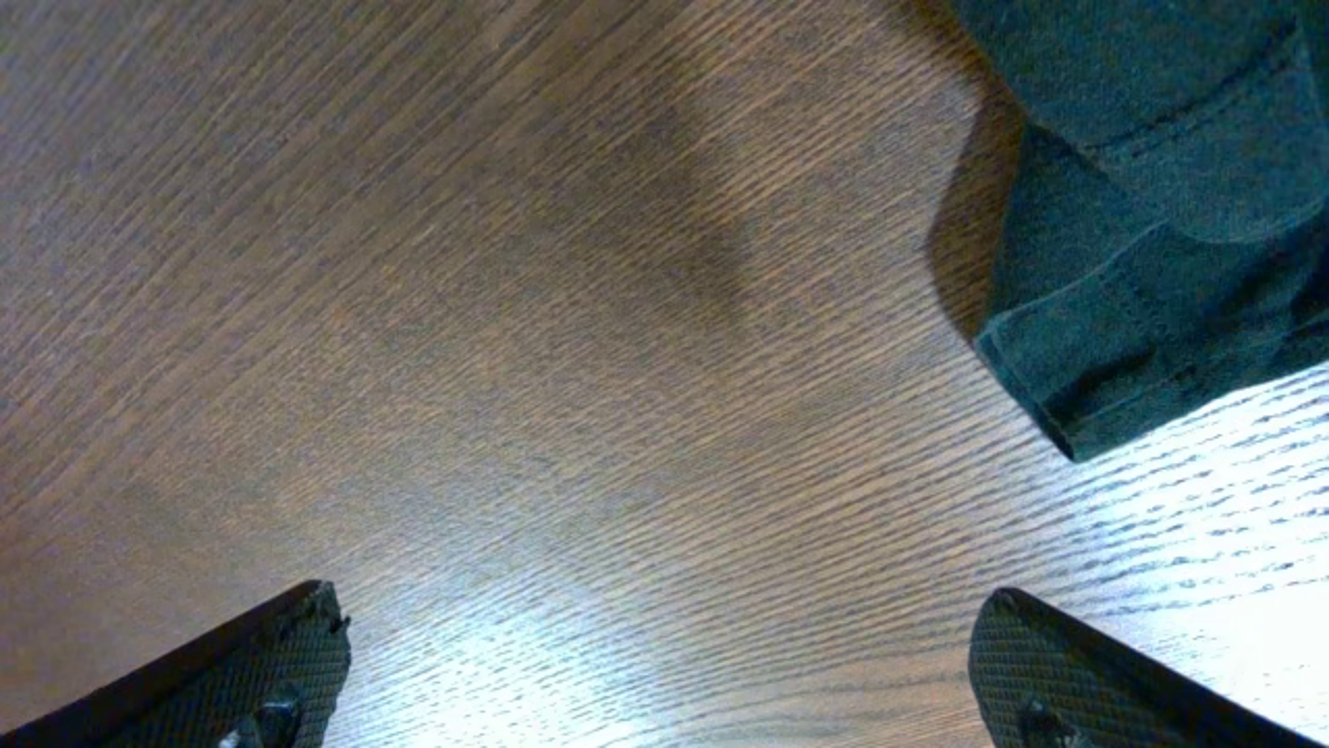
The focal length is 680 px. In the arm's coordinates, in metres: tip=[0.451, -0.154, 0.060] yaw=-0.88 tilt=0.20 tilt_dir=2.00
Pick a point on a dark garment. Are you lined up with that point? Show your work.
Dark garment: pixel (1159, 300)
Going straight down, the gripper lands at: (713, 421)
Offset right in the picture ≈ 0.082 m
Offset up in the picture ≈ 0.035 m
Picture right, in the arm's axes = (cos(yaw), sin(yaw)) = (cos(-0.88), sin(-0.88)) = (0.637, -0.771)
Picture up, in the arm's axes = (-sin(yaw), cos(yaw)) = (0.771, 0.637)
Move = offset right * picture right + offset up * picture up = 0.082 * (0.637, -0.771) + 0.035 * (0.771, 0.637) = (0.079, -0.041) m
New position = tip + move = (0.451, -0.154) + (0.079, -0.041) = (0.530, -0.195) m
Distance to move = sqrt(0.079^2 + (-0.041)^2) = 0.089 m
Lined up (within 0.02 m)? 0.089 >= 0.02, so no
